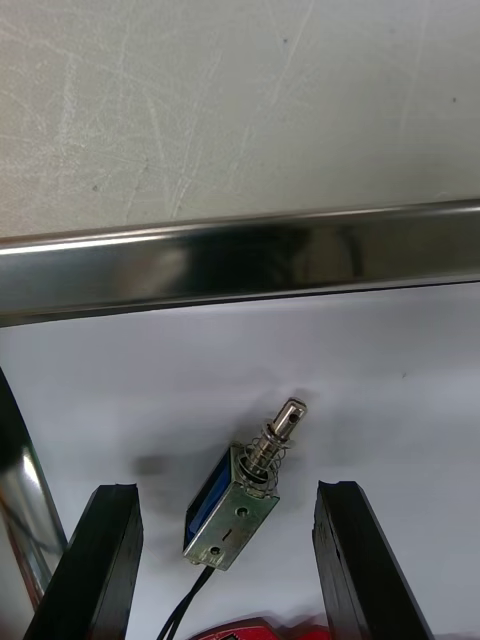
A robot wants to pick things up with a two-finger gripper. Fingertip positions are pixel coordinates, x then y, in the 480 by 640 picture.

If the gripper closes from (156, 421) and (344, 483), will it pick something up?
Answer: Yes

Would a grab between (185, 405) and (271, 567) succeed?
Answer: Yes

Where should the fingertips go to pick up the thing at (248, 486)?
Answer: [[184, 445], [300, 494]]

